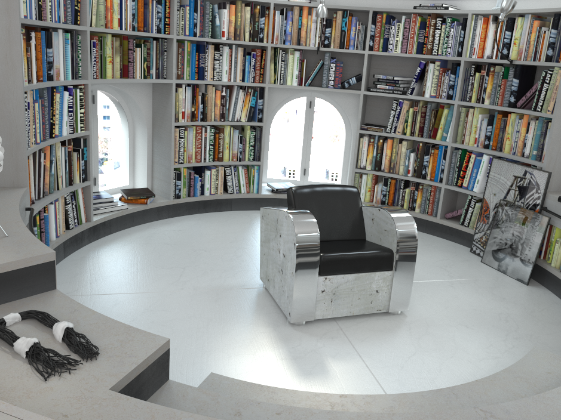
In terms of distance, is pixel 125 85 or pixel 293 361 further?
pixel 125 85

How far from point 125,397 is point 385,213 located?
216 cm

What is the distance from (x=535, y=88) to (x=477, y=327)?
6.67 feet

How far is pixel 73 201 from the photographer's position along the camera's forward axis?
157 inches

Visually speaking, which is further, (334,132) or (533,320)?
(334,132)

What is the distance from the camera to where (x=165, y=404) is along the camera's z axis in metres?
1.89

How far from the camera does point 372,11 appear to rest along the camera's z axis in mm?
4888

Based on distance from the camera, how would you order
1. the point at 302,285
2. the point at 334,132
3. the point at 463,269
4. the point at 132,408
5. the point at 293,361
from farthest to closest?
1. the point at 334,132
2. the point at 463,269
3. the point at 302,285
4. the point at 293,361
5. the point at 132,408

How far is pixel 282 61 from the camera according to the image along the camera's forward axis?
5112mm

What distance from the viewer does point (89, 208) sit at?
4190mm

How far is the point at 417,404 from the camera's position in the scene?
227 centimetres

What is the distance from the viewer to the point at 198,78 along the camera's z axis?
16.1 ft

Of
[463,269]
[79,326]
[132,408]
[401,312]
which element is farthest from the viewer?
[463,269]

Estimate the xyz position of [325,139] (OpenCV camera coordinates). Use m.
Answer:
(2.68, -4.23, 31.50)

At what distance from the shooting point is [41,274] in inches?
88.1

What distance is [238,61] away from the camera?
16.5 feet

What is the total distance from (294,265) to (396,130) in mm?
2554

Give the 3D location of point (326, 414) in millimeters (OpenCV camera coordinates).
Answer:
(164, 727, 1904)

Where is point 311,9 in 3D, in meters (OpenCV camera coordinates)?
(0.30, -1.94, 5.05)

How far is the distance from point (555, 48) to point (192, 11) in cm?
298

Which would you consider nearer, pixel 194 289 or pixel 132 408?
pixel 132 408

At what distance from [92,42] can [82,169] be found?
96cm

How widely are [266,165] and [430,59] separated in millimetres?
2029
